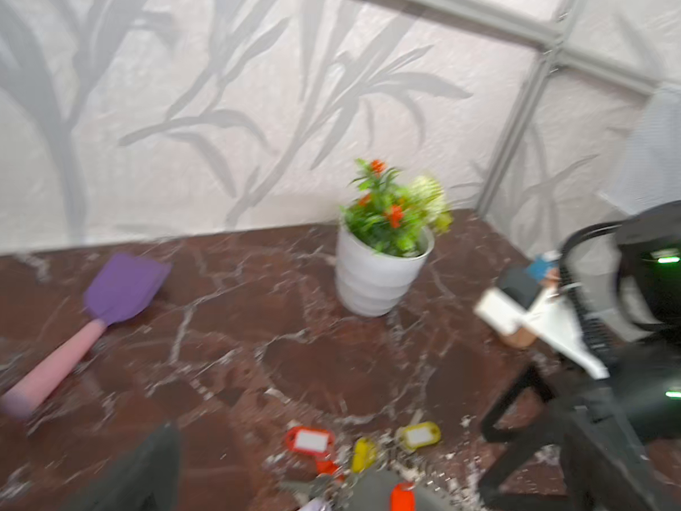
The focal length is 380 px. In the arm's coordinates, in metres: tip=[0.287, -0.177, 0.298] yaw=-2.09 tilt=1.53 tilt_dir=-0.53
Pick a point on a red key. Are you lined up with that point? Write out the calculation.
Red key: pixel (403, 506)
Where the gripper would land if it went straight down: below the image
Error right in the image ~ 0.115 m
Error up in the image ~ 0.135 m
Image right, in the arm's axes = (cos(yaw), sin(yaw)) = (cos(-2.09), sin(-2.09)) = (-0.496, -0.868)
Image up, in the arm's axes = (-sin(yaw), cos(yaw)) = (0.868, -0.496)
Move = error right * image right + error up * image up = 0.115 * (-0.496, -0.868) + 0.135 * (0.868, -0.496) = (0.060, -0.167) m
New position = tip + move = (0.287, -0.177) + (0.060, -0.167) = (0.347, -0.344) m
Distance to move = sqrt(0.060**2 + (-0.167)**2) = 0.177 m
Lined up (within 0.02 m)? 0.177 >= 0.02, so no
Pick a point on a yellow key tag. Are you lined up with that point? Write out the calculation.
Yellow key tag: pixel (419, 435)
Where the gripper would land if it went straight down: below the image
Error right in the image ~ 0.139 m
Error up in the image ~ 0.204 m
Image right, in the arm's axes = (cos(yaw), sin(yaw)) = (cos(-2.09), sin(-2.09)) = (-0.496, -0.868)
Image up, in the arm's axes = (-sin(yaw), cos(yaw)) = (0.868, -0.496)
Move = error right * image right + error up * image up = 0.139 * (-0.496, -0.868) + 0.204 * (0.868, -0.496) = (0.108, -0.222) m
New position = tip + move = (0.287, -0.177) + (0.108, -0.222) = (0.395, -0.399) m
Distance to move = sqrt(0.108**2 + (-0.222)**2) = 0.247 m
Lined up (within 0.02 m)? 0.247 >= 0.02, so no
